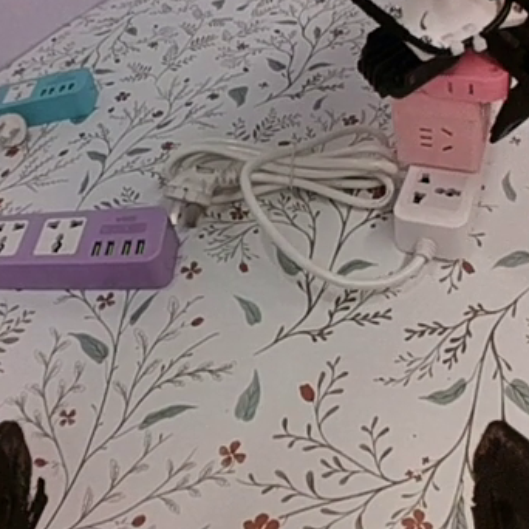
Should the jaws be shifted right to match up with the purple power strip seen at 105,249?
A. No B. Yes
A
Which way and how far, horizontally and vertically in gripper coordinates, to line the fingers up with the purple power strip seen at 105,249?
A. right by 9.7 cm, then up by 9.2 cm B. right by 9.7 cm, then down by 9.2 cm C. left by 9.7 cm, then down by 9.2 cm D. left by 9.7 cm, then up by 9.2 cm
C
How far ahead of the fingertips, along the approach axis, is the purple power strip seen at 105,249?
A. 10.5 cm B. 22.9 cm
B
